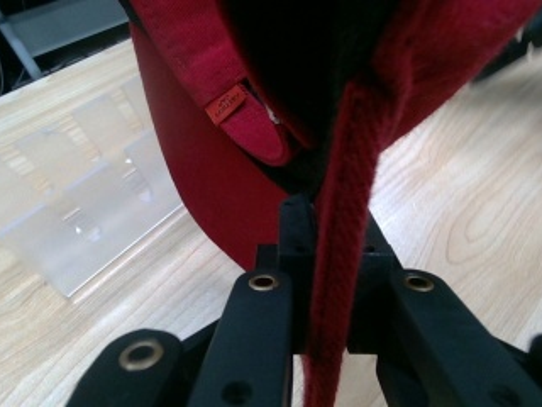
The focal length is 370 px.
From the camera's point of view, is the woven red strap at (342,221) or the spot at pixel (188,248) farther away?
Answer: spot at pixel (188,248)
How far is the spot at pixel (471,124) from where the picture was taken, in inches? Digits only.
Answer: 11.4
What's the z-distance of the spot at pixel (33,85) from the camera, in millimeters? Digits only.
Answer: 418
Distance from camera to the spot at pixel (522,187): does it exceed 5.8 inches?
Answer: yes
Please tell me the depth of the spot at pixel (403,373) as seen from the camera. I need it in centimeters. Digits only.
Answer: 6.8
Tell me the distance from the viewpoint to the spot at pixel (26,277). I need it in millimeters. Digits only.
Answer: 245
